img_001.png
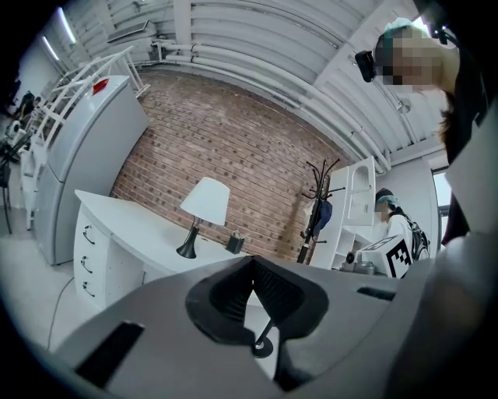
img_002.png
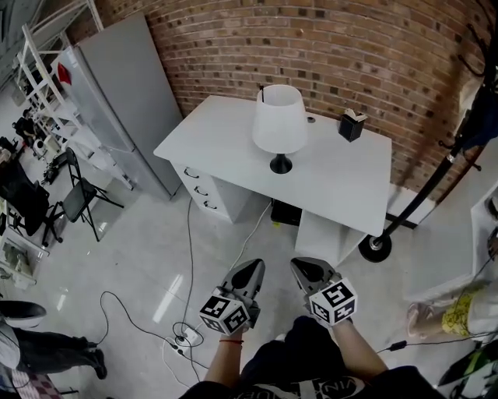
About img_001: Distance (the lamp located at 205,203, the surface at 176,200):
660 mm
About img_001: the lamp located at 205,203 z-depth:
448 mm
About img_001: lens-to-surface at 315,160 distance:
1321 mm
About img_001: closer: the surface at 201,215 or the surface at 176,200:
the surface at 201,215
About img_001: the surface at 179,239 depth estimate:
613 mm
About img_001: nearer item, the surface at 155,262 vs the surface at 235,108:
the surface at 155,262
